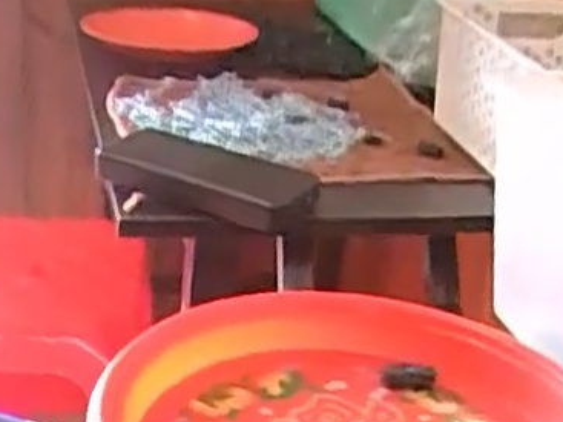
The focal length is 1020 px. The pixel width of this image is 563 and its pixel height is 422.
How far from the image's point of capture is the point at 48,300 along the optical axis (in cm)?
151.6

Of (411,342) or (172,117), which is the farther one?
(172,117)

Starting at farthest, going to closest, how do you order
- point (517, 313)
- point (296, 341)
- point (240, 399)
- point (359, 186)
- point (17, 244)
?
point (17, 244)
point (359, 186)
point (517, 313)
point (296, 341)
point (240, 399)

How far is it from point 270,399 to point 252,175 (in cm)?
27.4

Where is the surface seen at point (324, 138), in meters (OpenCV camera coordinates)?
(0.037, -0.063, 0.898)

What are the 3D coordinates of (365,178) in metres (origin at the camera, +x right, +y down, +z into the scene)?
(0.068, -0.026, 0.836)

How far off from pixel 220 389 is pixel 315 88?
0.57 metres

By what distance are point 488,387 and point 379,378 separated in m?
0.06

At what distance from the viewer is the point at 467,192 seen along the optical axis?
2.698ft

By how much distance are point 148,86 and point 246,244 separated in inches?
11.90

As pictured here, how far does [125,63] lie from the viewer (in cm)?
105.6

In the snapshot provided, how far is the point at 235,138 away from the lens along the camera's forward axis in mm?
860

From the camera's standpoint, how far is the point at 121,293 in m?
1.46

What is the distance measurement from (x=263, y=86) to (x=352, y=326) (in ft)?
1.72

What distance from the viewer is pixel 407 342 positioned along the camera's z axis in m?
0.56

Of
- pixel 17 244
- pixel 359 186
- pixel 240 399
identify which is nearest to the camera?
pixel 240 399

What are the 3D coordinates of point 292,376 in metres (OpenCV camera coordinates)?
(0.006, 0.087, 0.535)

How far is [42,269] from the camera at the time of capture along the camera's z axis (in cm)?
148.7

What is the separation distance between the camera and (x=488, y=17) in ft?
3.02

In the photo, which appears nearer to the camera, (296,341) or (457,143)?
(296,341)

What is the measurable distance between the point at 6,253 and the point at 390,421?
3.574ft

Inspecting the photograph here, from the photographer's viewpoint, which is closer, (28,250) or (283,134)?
(283,134)

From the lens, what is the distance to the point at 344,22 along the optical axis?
55.49 inches
